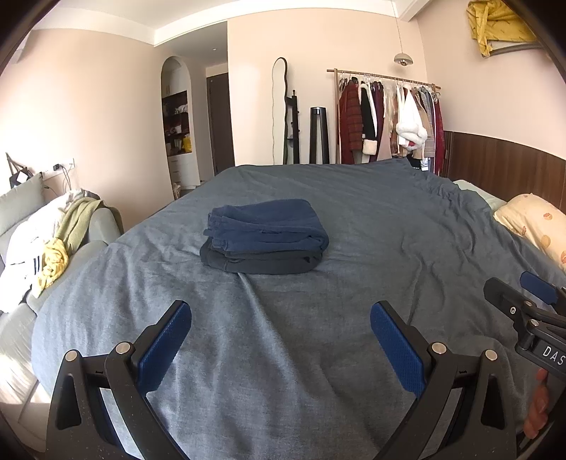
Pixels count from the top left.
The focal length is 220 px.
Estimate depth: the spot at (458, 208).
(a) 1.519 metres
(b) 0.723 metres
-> (b)
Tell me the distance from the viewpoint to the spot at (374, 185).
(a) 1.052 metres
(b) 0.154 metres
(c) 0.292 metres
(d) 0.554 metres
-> (a)
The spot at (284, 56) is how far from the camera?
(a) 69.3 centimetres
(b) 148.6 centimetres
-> (b)
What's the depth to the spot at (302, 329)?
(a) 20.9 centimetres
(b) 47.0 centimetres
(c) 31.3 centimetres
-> (c)
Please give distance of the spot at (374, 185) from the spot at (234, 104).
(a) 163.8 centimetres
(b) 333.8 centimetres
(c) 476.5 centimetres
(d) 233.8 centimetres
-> (a)
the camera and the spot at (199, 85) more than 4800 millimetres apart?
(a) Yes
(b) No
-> (b)
